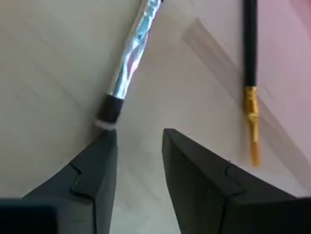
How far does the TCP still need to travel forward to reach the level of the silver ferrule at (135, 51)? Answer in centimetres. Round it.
The silver ferrule at (135, 51): 1 cm.
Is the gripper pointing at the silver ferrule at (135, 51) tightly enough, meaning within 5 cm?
Yes.
